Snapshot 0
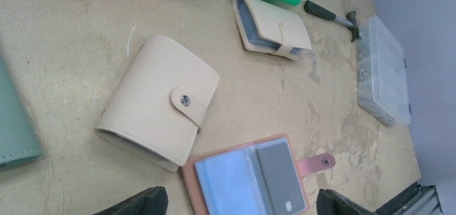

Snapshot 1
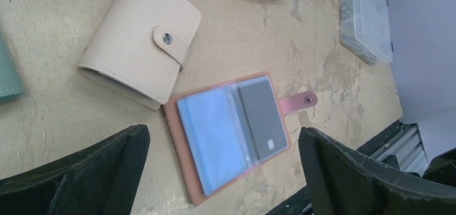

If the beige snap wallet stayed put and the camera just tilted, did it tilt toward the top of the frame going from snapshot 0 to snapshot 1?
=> no
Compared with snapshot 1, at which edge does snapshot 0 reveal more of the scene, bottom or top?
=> top
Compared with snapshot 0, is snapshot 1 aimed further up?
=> no
